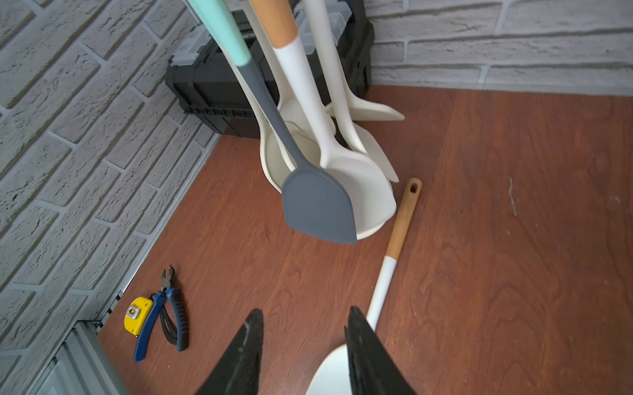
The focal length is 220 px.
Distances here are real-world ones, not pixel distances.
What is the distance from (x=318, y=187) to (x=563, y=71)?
16.76 inches

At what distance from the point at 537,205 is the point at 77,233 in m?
0.819

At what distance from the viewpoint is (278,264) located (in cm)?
39.3

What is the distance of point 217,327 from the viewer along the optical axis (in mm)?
380

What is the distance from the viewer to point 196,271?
1.455 ft

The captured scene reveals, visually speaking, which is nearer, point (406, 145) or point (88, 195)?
point (406, 145)

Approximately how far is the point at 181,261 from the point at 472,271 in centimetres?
51.8

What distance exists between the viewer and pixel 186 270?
0.451 metres

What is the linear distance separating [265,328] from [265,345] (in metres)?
0.022

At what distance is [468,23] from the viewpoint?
34.2 centimetres

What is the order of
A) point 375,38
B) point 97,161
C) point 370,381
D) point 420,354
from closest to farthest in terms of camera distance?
point 370,381, point 420,354, point 375,38, point 97,161

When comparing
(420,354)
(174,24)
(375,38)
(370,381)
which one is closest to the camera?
(370,381)

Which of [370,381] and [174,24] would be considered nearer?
[370,381]

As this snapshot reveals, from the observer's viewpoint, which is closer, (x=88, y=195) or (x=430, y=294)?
(x=430, y=294)

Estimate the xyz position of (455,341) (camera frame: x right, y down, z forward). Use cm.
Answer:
(16.6, 16.2, 28.1)

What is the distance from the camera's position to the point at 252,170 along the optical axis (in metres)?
0.505

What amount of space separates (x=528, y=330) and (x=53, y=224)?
2.566 ft

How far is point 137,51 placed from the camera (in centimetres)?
47.2

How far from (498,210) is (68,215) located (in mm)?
771

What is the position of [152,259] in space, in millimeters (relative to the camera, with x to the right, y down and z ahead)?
(-375, 132, 493)

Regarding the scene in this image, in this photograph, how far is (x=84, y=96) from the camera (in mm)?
416

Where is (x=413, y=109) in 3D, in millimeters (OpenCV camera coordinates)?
(186, -158, 439)

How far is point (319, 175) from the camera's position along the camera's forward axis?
0.195 meters
